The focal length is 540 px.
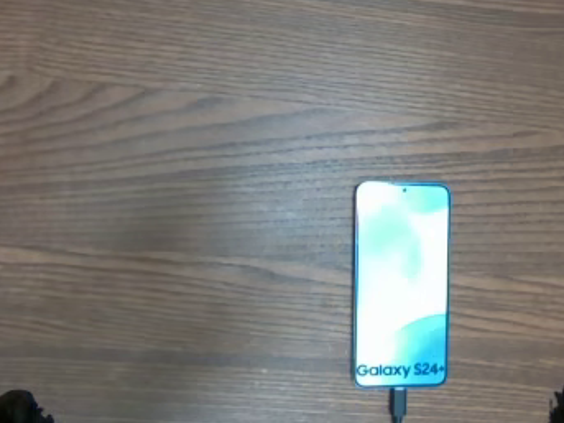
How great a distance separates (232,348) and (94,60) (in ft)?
0.774

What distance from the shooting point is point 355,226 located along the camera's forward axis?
41.0 cm

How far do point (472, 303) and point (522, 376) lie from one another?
0.075 metres

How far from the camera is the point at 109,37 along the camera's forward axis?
1.320 feet

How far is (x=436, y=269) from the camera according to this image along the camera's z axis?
412 mm

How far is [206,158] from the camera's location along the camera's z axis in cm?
40.6

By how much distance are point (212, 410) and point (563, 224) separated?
1.049ft

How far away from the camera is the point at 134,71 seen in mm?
403

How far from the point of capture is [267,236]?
408 millimetres

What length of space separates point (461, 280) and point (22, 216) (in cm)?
33.6

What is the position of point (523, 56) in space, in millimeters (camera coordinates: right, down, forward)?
(199, -127, 435)

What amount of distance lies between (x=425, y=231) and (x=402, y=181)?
4.2 cm

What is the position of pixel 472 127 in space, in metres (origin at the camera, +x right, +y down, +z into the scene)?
(0.154, -0.068, 0.428)

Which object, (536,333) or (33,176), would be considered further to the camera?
(536,333)

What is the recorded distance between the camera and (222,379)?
1.316 ft

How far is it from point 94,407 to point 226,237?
0.515 ft

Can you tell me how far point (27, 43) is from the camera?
396mm

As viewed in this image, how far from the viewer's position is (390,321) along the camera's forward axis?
1.339 ft

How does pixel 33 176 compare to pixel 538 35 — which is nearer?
pixel 33 176

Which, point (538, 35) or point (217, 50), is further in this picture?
point (538, 35)

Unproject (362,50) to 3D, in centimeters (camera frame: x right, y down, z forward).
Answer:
(6.3, -12.6, 42.1)
